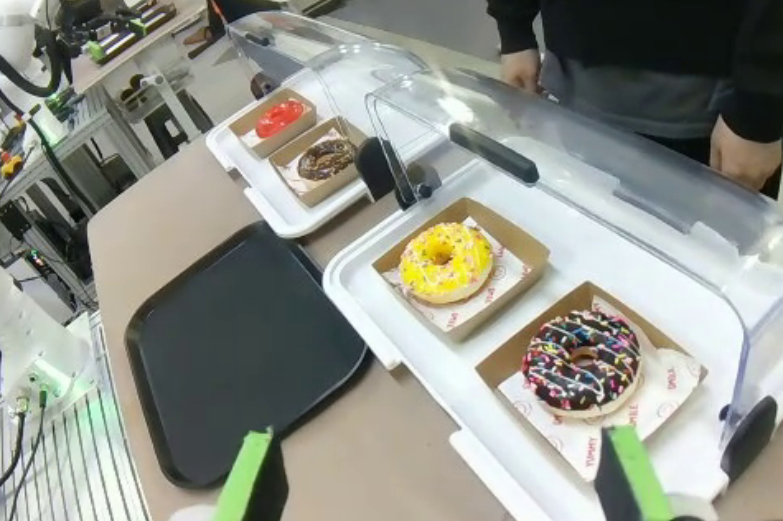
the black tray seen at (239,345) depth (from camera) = 657 millimetres
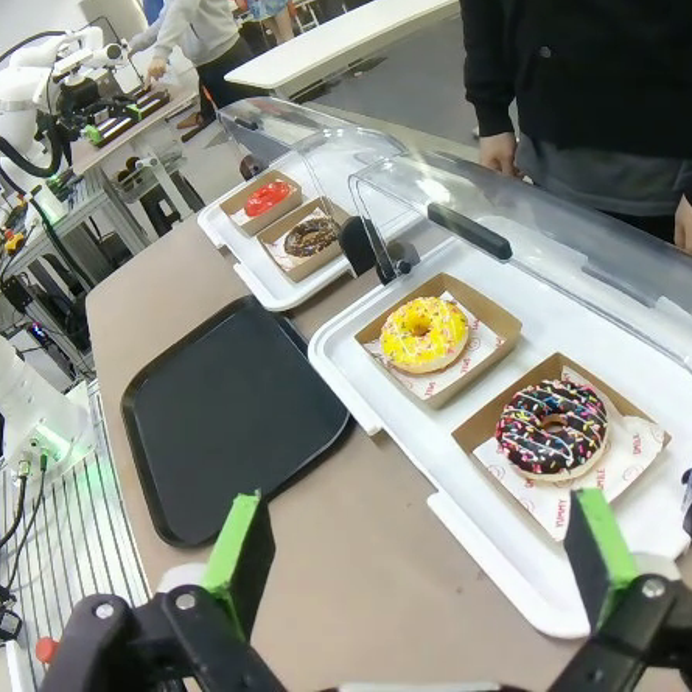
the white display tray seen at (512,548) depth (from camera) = 419 millimetres
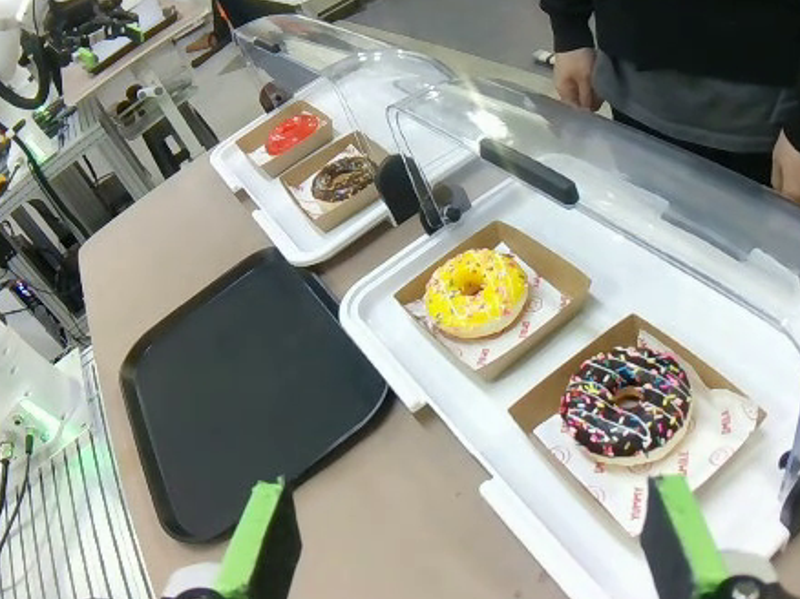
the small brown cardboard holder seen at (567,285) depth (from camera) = 567 millimetres
